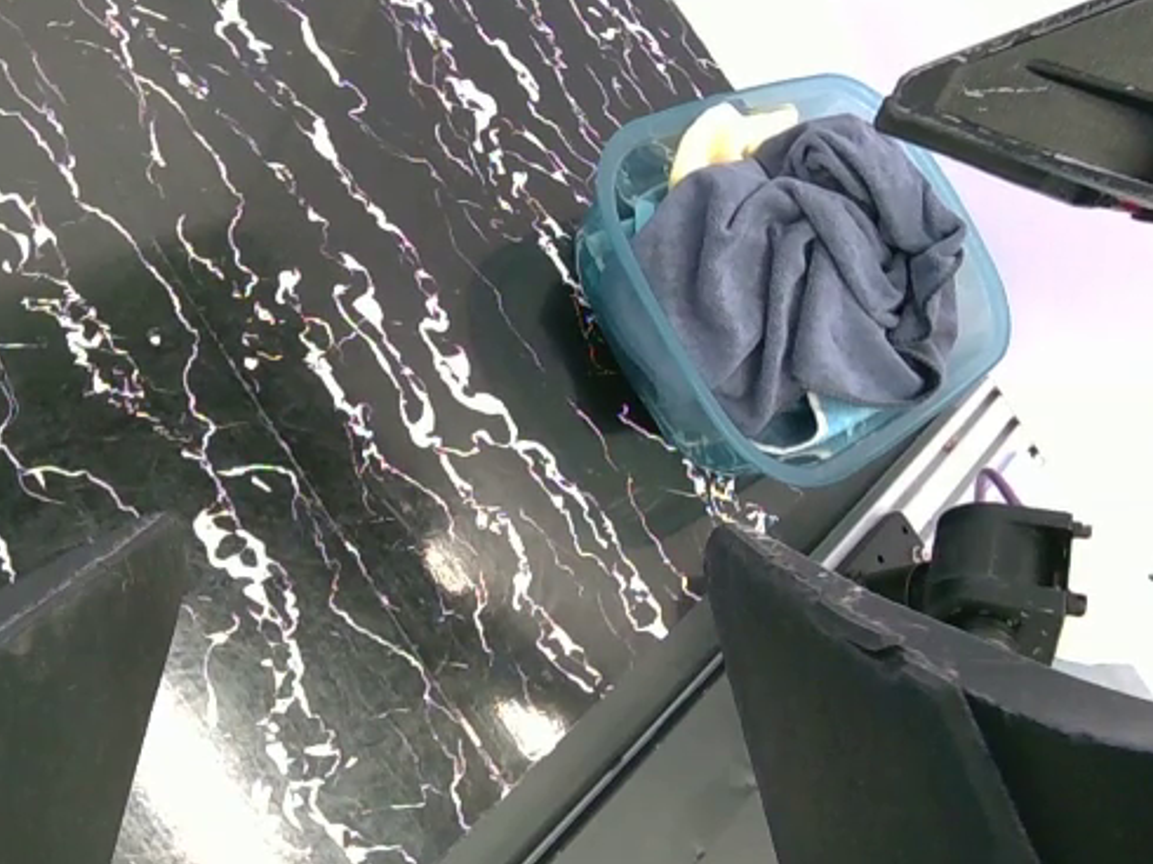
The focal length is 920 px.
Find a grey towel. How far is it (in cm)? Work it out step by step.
Pixel: (798, 264)
Endpoints: (757, 156), (880, 402)
Span in pixels = sqrt((880 - 757)^2 + (402 - 156)^2) = 275 px
Physical span ≈ 17.8 cm
Depth = focal length * physical span / span in pixels = 920 * 17.8 / 275 = 59.5 cm
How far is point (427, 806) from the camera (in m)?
0.445
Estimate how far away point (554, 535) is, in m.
0.530
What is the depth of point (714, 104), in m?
0.591
